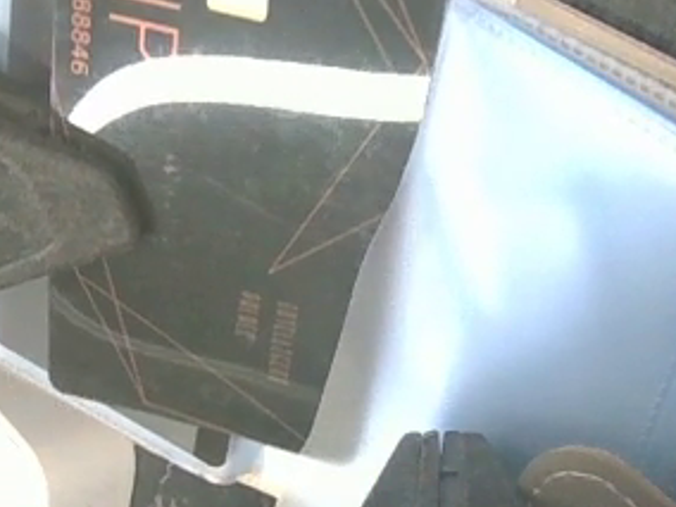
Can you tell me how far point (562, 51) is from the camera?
122mm

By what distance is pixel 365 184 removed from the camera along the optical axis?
145 millimetres

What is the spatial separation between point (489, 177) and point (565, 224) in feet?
0.042

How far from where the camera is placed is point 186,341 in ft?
0.554

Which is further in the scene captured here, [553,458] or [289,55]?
[289,55]

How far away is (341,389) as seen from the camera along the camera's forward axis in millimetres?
161

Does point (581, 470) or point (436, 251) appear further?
point (436, 251)

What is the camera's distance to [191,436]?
178 millimetres

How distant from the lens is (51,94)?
0.160 meters

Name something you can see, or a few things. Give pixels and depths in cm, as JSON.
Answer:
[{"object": "open card holder", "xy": [589, 267], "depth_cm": 12.3}]

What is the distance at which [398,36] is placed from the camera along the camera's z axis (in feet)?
0.447

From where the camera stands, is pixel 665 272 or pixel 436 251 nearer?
pixel 665 272

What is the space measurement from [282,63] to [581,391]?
6.0 centimetres

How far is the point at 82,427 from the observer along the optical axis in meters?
0.228

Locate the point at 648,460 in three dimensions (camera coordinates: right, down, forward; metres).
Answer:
(0.038, 0.025, 0.122)

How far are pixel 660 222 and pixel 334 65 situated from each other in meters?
0.051

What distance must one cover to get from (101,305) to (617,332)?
0.086 m

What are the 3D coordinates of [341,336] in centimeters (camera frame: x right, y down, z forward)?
(0.1, 1.3, 15.7)
